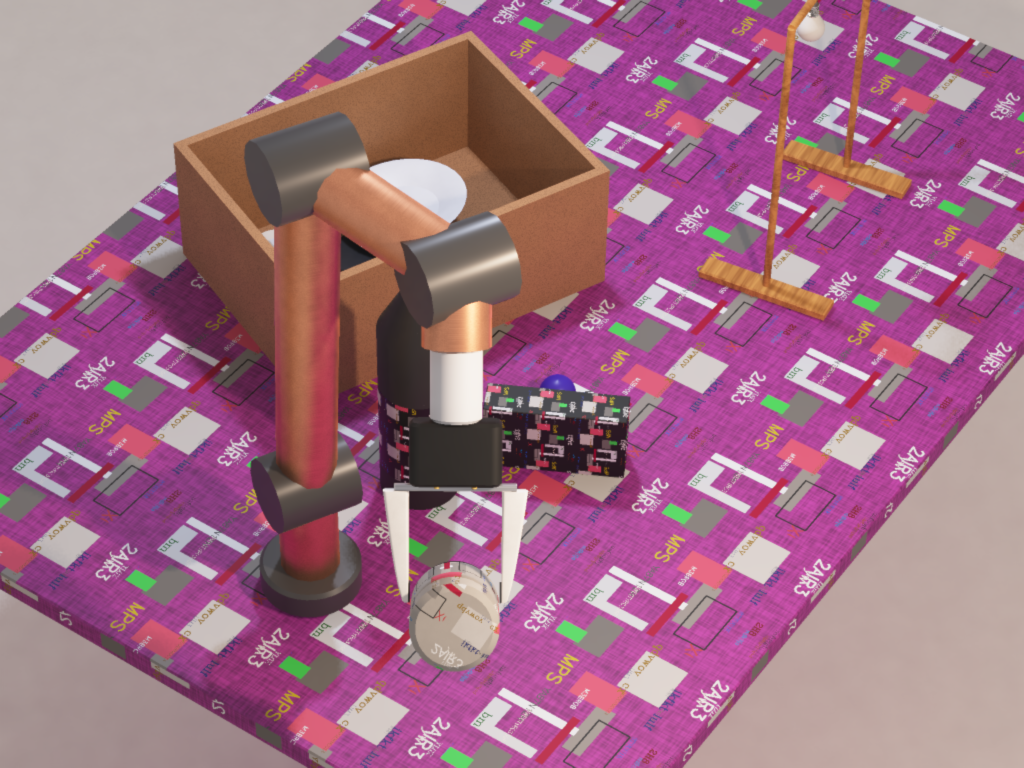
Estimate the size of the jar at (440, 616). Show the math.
Real size ≈ 8.0 cm
Edge pixels: (409, 616), (498, 616)
Apparent size = 498 - 409 = 89 px
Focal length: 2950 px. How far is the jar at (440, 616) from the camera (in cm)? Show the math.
Depth = focal length * real size / apparent size = 2950 * 8.0 / 89 = 265.2 cm
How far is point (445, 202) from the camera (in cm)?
347.8
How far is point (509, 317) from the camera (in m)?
3.413
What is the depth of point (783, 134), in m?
3.284
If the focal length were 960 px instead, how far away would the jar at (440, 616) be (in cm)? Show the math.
Depth = focal length * real size / apparent size = 960 * 8.0 / 89 = 86.3 cm
